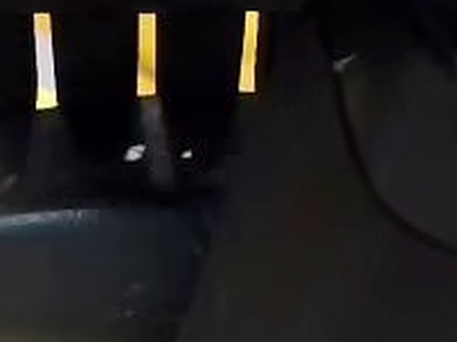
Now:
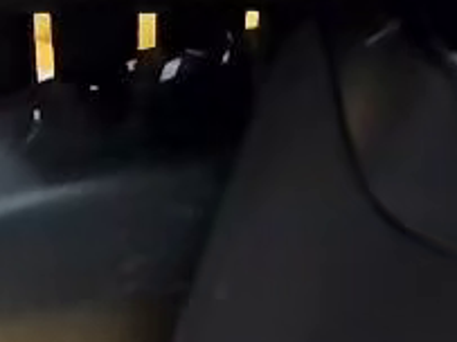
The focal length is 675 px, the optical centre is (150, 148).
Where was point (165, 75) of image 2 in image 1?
moved
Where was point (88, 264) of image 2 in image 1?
moved
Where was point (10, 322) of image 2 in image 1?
moved
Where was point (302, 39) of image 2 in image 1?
on the gripper
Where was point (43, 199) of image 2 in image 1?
moved
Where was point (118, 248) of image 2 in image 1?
moved
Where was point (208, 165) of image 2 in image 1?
moved
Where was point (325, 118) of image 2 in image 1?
on the gripper
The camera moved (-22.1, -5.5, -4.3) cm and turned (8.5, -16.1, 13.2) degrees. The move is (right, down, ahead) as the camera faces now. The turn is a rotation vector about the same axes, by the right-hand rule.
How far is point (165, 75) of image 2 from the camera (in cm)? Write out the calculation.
Match in image 1: it moved, so can't triangulate
Depth by eye ≈ 8.3 cm
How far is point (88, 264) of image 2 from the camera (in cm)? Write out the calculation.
Match in image 1: it moved, so can't triangulate
Depth by eye ≈ 7.9 cm
